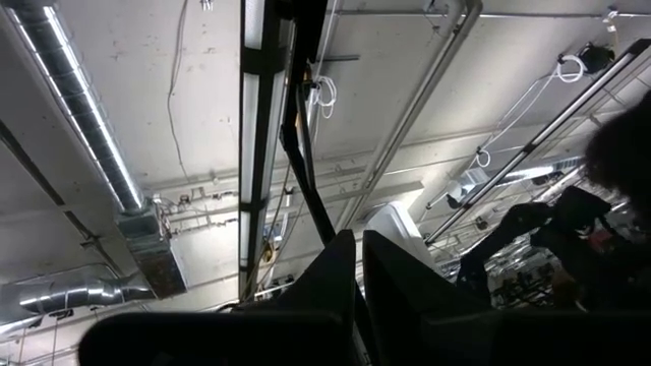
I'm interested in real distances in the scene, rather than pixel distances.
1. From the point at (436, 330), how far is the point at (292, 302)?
2.6cm
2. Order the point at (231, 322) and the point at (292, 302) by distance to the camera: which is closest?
the point at (231, 322)
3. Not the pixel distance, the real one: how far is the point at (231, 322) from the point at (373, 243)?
6.2cm
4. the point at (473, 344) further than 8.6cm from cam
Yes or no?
no
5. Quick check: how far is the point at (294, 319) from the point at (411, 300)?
3.4cm
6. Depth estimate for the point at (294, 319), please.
3.5cm
